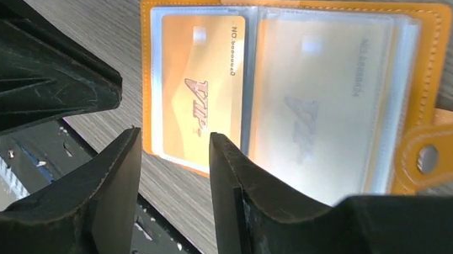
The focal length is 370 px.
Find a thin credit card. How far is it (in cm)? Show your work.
Location: (202, 38)
Opposite edges: (203, 15), (203, 165)
Size in the image = 165 - 15 = 150 px
Actual size ≈ 8.5 cm
Distance from the camera = focal length × actual size / size in the image = 370 × 8.5 / 150 = 21.0 cm
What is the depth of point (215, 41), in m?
0.19
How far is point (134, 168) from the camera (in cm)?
13.2
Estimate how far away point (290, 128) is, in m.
0.18
